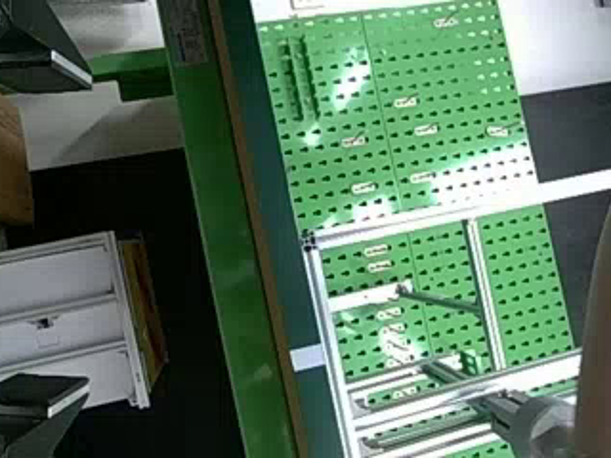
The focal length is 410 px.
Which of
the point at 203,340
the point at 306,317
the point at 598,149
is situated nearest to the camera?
the point at 306,317

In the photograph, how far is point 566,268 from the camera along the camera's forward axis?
1.433 m

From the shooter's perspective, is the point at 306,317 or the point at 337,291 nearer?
the point at 306,317

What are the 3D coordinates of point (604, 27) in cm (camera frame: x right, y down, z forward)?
(112.7, -76.2, 161.5)

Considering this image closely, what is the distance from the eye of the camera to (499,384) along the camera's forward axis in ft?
1.451

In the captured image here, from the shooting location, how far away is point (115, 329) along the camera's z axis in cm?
80.3

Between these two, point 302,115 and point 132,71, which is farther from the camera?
point 302,115

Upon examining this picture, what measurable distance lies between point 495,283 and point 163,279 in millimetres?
1046

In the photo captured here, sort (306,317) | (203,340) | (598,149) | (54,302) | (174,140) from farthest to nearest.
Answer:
(598,149) → (174,140) → (203,340) → (54,302) → (306,317)

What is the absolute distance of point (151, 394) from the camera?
117.8 cm

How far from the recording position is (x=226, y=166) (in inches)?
19.06

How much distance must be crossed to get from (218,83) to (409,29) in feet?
3.587

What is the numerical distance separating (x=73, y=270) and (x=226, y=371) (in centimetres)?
59.8

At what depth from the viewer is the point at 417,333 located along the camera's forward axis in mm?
1293

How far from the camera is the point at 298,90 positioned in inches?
50.26

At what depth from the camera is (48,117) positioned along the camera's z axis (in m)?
1.240

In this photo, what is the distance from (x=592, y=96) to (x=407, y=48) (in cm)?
72.9

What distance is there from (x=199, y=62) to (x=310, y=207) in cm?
79.5

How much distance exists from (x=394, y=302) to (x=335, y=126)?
1.887 ft

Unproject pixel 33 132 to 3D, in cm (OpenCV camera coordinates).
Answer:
(-84.6, -30.0, 122.9)

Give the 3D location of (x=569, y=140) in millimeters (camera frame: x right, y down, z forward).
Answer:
(933, -314, 1501)

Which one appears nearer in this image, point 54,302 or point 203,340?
point 54,302

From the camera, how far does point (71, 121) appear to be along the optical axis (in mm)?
1252
